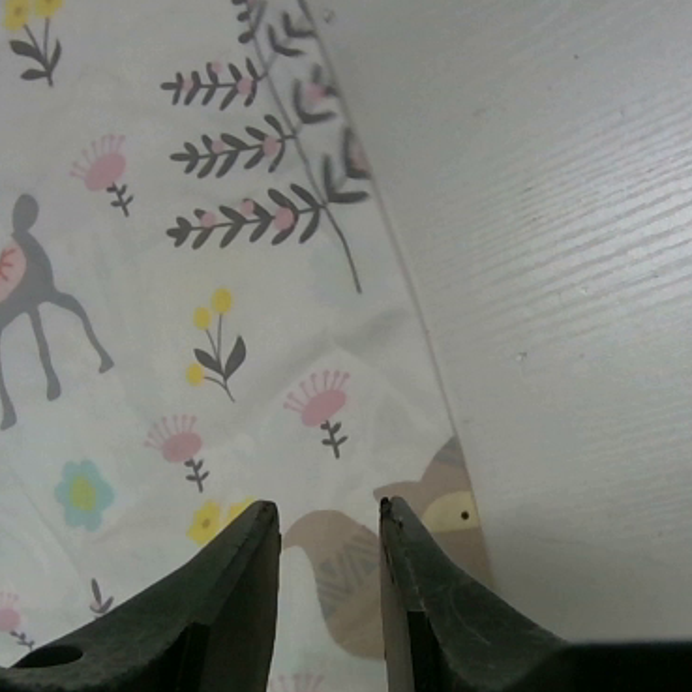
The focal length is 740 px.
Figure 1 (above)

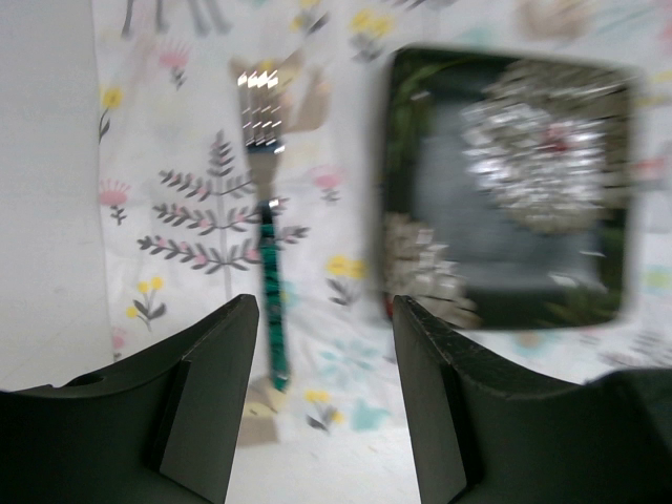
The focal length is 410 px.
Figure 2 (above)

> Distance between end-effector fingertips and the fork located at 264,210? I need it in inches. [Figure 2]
The Euclidean distance from the gripper fingertips to the fork located at 264,210 is 5.9 in.
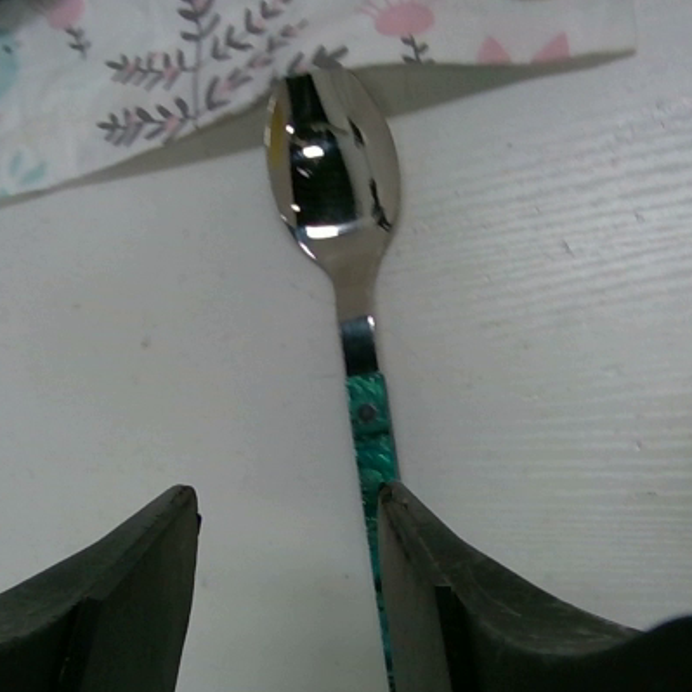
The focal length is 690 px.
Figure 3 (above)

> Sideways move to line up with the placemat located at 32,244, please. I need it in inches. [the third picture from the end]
The sideways correction needed to align the end effector with the placemat located at 32,244 is 4.5 in left.
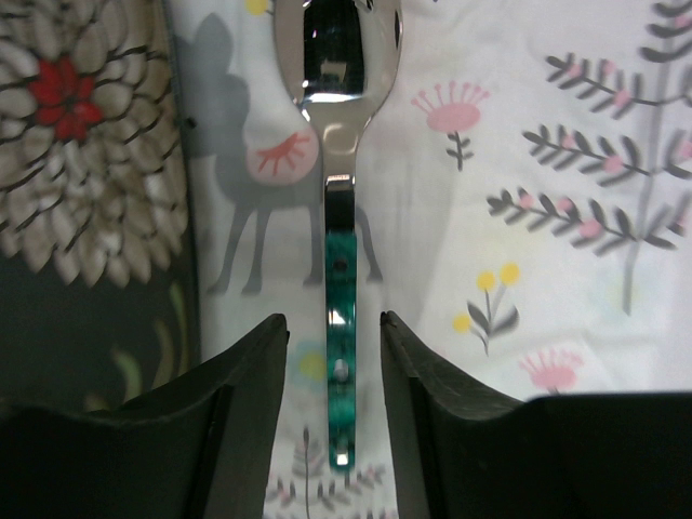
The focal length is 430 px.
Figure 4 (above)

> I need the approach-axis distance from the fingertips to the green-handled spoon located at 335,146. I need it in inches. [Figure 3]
In the gripper's forward direction, the gap from the tips to the green-handled spoon located at 335,146 measures 4.3 in.
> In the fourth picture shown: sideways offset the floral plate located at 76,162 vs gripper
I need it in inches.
The sideways correction needed to align the end effector with the floral plate located at 76,162 is 3.8 in left.
